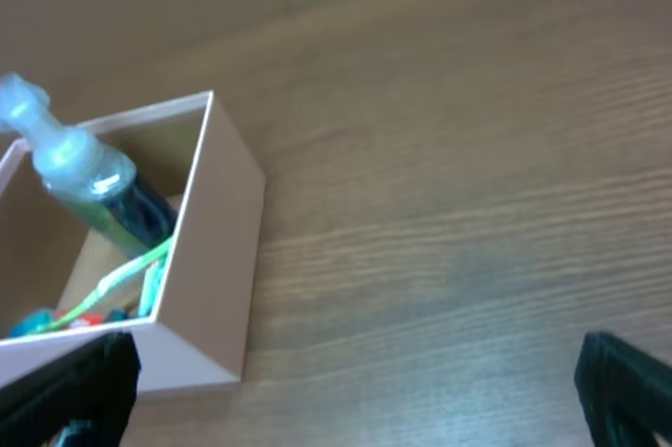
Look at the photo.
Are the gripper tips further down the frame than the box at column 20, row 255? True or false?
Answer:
True.
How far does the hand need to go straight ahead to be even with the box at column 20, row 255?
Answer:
~23.8 centimeters.
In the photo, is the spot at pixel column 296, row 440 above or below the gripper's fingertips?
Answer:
Below.
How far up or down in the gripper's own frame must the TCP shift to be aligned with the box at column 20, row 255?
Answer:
13.0 centimeters down.
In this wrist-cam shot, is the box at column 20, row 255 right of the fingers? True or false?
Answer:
False.
